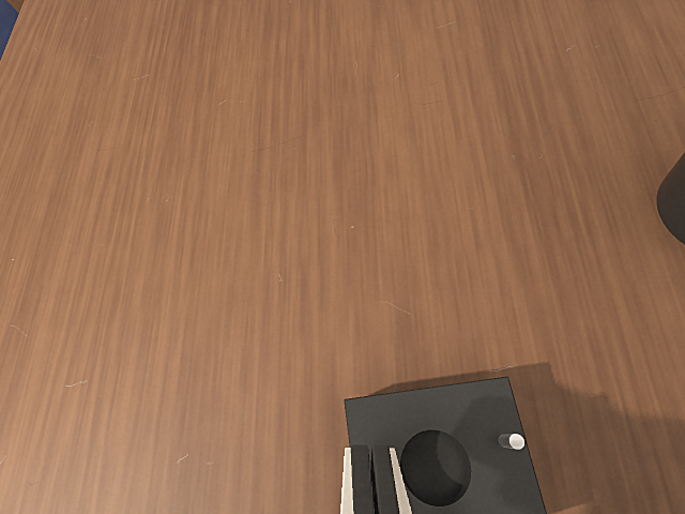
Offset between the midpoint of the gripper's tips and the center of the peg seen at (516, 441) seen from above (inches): 2
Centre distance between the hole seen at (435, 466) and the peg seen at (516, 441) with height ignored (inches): 1
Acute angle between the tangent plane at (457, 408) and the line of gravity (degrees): 90
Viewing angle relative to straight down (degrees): 24
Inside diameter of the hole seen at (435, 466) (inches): 1
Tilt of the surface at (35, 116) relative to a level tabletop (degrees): 0
